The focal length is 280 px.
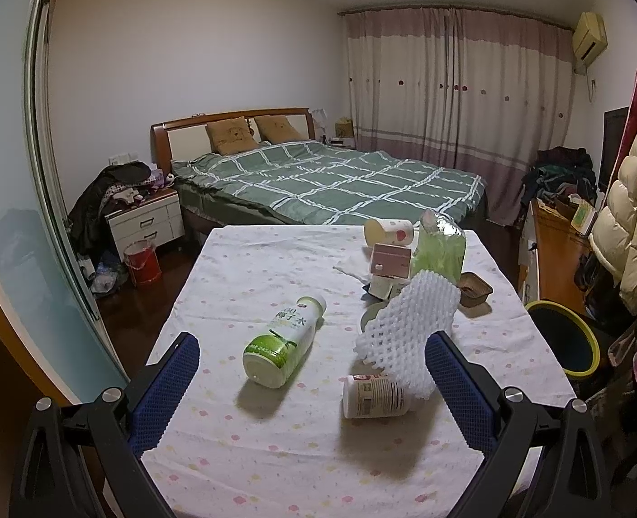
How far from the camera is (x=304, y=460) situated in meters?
0.222

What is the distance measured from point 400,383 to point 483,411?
0.568 feet

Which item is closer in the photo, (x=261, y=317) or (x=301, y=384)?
(x=301, y=384)

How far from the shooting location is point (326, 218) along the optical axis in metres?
1.220

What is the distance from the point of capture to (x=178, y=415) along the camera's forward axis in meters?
0.252

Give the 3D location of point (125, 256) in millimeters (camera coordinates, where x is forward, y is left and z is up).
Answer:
(1592, 1331, 21)

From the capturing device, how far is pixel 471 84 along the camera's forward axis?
2310mm

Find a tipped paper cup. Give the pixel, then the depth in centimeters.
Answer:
(382,232), 52.3 centimeters

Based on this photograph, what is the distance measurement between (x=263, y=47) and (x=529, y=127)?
2982 millimetres

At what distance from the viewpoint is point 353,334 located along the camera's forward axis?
37.9 cm

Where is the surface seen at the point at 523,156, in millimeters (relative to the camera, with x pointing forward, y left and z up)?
(2263, -2233, 1104)

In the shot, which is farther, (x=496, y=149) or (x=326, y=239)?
(x=496, y=149)

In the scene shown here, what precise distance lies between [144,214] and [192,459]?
6.345 feet

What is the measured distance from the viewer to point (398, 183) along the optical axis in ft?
5.687

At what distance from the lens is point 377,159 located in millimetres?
2352

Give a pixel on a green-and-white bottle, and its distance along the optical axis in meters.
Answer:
(284, 342), 0.298 meters

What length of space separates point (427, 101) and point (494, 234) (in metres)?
1.706

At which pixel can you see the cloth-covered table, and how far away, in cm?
(266, 459), 22.0 cm

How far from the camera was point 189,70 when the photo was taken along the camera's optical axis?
73.77 inches
